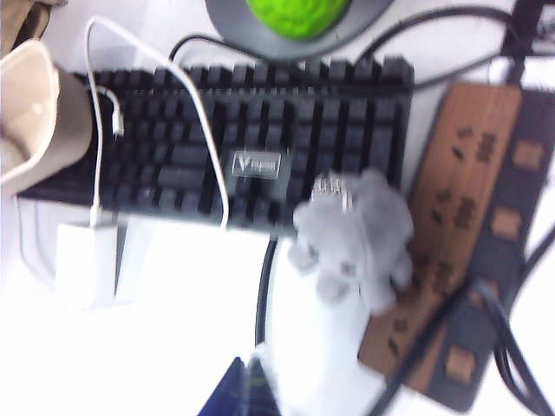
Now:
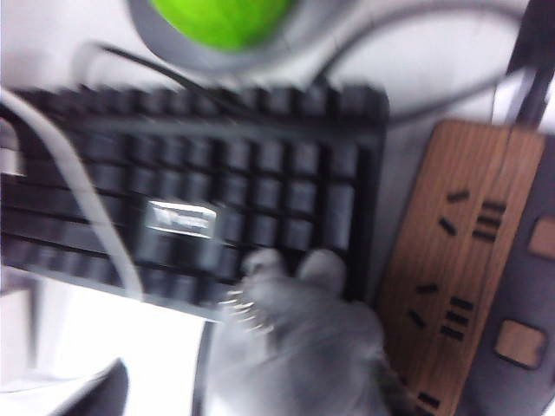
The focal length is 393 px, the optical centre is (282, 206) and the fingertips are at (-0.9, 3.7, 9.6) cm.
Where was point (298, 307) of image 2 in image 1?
[365, 185]
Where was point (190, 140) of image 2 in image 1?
[268, 103]
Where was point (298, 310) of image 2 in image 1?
[365, 186]
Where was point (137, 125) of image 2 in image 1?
[225, 93]
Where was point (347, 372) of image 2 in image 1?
[398, 220]
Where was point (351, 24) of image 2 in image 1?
[385, 26]
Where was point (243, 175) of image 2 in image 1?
[309, 126]
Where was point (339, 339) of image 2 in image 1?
[391, 203]
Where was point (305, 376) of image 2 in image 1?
[374, 217]
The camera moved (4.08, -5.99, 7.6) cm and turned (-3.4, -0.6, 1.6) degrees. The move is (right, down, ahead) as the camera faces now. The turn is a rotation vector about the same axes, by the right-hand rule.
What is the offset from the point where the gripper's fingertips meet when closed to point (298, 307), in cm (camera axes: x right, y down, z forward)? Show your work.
In image 1: (365, 185)
Lens distortion: small
Corrected for the turn = (365, 185) rotated by (3.4, 0.6, -1.6) degrees = (369, 159)
Shift in y = 159 - 307 = -148 px
Pixels from centre = 159 - 206 = -47 px
Depth = (focal length · move down - pixels from centre · move ahead) / shift = (393 · (-5.99) - (-47) · 7.6) / (-148) = (-2354.07 - (-357.2)) / (-148) = -1996.87 / (-148) = 13.5 cm
Right of the camera = (x - centre x) · depth / focal length = (298 - 282) · 13.5 / 393 = 0.5 cm
Down from the camera = (y - centre y) · depth / focal length = (307 - 206) · 13.5 / 393 = 3.5 cm
Offset = (right, down, depth) - fingertips = (0.5, 3.5, 13.5) - (-0.9, 3.7, 9.6) = (1.4, -0.2, 3.9) cm
Between the fingers? no
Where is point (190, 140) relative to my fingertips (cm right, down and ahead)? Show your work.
In image 1: (268, 103)
Lens distortion: small
Corrected for the turn = (268, 103) rotated by (3.4, 0.6, -1.6) degrees = (269, 78)
Shift in x = 269 - 190 = 79 px
Pixels from centre = 269 - 282 = -13 px
Depth = (focal length · move right - pixels from centre · move ahead) / shift = (393 · 4.08 - (-13) · 7.6) / 79 = (1603.44 - (-98.8)) / 79 = 1702.24 / 79 = 21.5 cm
Right of the camera = (x - centre x) · depth / focal length = (190 - 282) · 21.5 / 393 = -5.0 cm
Down from the camera = (y - centre y) · depth / focal length = (140 - 206) · 21.5 / 393 = -3.6 cm
Offset = (right, down, depth) - fingertips = (-5.0, -3.6, 21.5) - (-0.9, 3.7, 9.6) = (-4.1, -7.3, 11.9) cm
Between the fingers? no
